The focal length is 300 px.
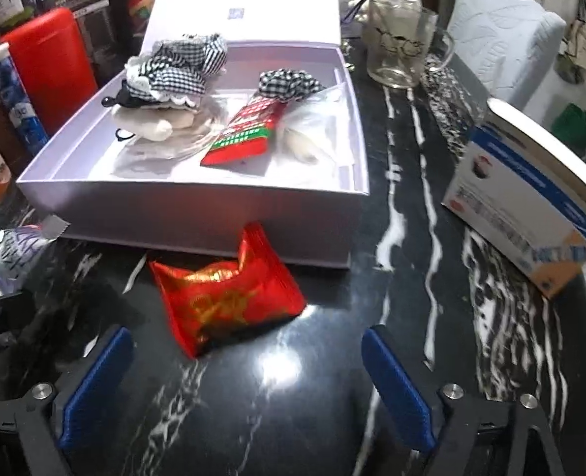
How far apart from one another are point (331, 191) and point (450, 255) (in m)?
0.109

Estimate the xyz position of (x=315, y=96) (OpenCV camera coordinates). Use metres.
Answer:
(0.020, -0.109, 0.218)

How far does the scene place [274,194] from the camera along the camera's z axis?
137mm

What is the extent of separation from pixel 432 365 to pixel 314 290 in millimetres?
80

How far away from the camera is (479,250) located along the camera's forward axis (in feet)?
0.620

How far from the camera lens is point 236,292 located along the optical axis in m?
0.130

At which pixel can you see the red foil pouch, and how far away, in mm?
(227,292), 129 mm

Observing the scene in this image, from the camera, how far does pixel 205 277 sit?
131 millimetres

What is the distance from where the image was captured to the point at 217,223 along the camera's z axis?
155 millimetres

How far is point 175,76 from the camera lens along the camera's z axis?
19.0 cm

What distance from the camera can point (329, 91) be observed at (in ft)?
0.715

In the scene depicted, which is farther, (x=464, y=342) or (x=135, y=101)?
(x=135, y=101)

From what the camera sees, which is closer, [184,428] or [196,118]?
[184,428]

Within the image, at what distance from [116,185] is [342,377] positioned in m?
0.152

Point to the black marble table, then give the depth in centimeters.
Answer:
(401,259), 18.2 centimeters

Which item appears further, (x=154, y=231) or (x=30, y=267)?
(x=154, y=231)

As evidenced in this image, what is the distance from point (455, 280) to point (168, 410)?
182 millimetres

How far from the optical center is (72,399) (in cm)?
5.8

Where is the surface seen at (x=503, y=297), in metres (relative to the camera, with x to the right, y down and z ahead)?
(0.144, 0.039, 0.166)
